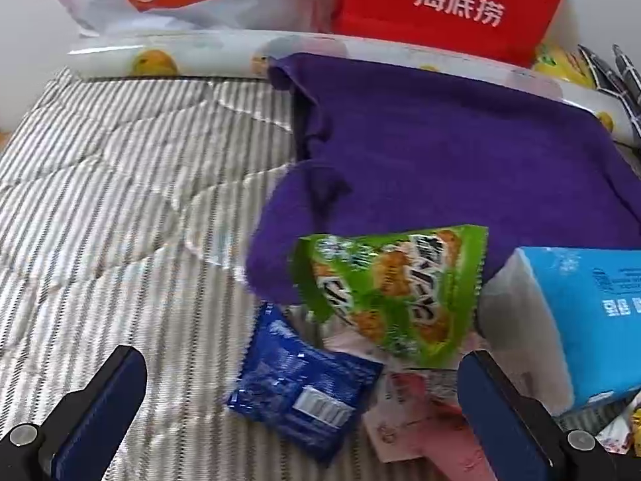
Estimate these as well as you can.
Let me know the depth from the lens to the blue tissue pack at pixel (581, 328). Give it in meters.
0.154 meters.
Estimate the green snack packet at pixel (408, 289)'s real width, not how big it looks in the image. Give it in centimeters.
4.9 centimeters.
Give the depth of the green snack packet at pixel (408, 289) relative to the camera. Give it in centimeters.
15.5 centimeters.
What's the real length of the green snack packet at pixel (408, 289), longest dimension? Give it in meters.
0.078 meters.
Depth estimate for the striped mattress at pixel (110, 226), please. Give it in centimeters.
23.4 centimeters.
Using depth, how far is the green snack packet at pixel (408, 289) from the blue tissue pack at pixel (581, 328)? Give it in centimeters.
9.0 centimeters.
